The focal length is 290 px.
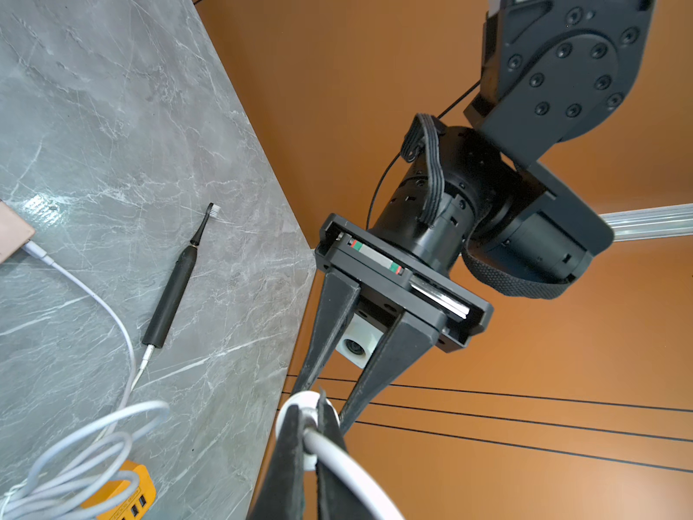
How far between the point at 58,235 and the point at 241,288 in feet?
0.935

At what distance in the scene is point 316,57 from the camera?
0.537 meters

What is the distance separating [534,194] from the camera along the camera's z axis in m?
0.206

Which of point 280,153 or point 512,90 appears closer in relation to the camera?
point 512,90

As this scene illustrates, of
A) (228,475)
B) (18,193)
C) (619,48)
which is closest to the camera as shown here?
(619,48)

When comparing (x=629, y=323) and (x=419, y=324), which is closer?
(x=419, y=324)

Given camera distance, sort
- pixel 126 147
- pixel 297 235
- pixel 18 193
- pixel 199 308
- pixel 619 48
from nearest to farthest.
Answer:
pixel 619 48
pixel 18 193
pixel 126 147
pixel 199 308
pixel 297 235

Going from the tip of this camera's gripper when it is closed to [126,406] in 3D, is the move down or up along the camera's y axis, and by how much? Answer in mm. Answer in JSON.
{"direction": "down", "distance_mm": 108}

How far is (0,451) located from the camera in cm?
21.0

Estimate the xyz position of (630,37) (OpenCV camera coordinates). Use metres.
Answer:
(0.121, -0.089, 0.140)

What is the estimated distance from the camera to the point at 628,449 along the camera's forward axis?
462 millimetres

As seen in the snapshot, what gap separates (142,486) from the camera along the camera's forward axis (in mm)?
293

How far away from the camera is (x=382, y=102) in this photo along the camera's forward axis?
0.579 m

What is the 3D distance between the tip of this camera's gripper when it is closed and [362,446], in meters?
0.527

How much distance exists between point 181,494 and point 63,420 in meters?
0.196

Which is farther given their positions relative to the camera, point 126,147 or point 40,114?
point 126,147

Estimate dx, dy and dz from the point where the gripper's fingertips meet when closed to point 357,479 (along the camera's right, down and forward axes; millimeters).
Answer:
(14, -6, -33)

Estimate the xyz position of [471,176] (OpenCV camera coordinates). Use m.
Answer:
(0.076, -0.049, 0.193)

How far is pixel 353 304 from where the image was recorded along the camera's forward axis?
0.164 m

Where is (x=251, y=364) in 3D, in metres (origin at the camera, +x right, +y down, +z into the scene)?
(-0.181, 0.182, 0.531)

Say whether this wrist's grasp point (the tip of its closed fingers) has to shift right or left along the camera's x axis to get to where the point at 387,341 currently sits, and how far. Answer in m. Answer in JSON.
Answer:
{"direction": "right", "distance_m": 0.032}

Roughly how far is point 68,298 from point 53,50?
0.241 m

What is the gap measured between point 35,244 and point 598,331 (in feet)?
2.660

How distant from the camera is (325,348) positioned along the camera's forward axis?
0.524ft

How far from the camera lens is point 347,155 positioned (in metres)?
0.662

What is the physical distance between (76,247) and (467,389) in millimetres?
622

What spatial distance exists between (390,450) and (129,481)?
0.403 meters
